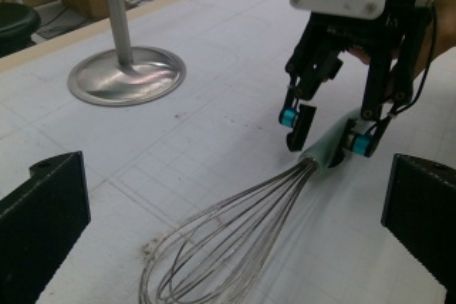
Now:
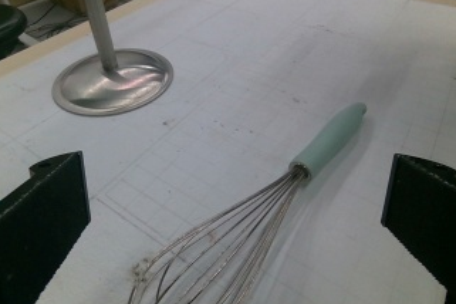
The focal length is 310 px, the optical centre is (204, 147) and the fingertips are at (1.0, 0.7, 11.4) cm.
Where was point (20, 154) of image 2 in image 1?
[35, 137]
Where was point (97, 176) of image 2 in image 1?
[109, 162]
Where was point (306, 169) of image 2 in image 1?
[315, 162]
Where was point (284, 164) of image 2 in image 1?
[293, 158]
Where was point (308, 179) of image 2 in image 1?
[316, 172]
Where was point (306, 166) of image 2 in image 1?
[315, 160]
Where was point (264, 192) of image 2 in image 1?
[273, 183]
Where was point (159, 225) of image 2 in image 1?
[169, 208]
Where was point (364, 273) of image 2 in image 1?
[368, 263]
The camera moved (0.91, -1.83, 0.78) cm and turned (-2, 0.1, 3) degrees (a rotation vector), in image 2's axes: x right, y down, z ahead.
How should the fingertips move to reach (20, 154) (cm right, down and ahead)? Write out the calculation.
In image 1: (35, 137)
Lens distortion: small
With the camera's turn undone = (35, 137) rotated by (2, -0.1, -3) degrees = (34, 135)
Disparity in y = 135 - 154 = -19 px
Pixels from centre = 135 - 147 = -12 px
Depth = (focal length * move down - pixels from centre * move ahead) / disparity = (310 * (-1.83) - (-12) * 0.78) / (-19) = (-567.3 - (-9.36)) / (-19) = -557.94 / (-19) = 29.4 cm
Right of the camera: about -17.7 cm
Down from the camera: about 0.6 cm
Offset = (right, down, depth) - fingertips = (-17.7, 0.6, 29.4) - (1.0, 0.7, 11.4) = (-18.7, -0.1, 18.0) cm
Would closing now pinch that exact spot? no
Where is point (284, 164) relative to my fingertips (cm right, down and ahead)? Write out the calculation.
In image 1: (293, 158)
Lens distortion: small
With the camera's turn undone = (293, 158) rotated by (2, -0.1, -3) degrees = (293, 143)
Disparity in y = 143 - 164 = -21 px
Pixels from centre = 143 - 147 = -4 px
Depth = (focal length * move down - pixels from centre * move ahead) / disparity = (310 * (-1.83) - (-4) * 0.78) / (-21) = (-567.3 - (-3.12)) / (-21) = -564.18 / (-21) = 26.9 cm
Right of the camera = (x - centre x) * depth / focal length = (284 - 204) * 26.9 / 310 = 6.9 cm
Down from the camera = (y - centre y) * depth / focal length = (164 - 147) * 26.9 / 310 = 1.5 cm
Offset = (right, down, depth) - fingertips = (6.9, 1.5, 26.9) - (1.0, 0.7, 11.4) = (5.9, 0.8, 15.5) cm
Would closing now pinch that exact spot? no
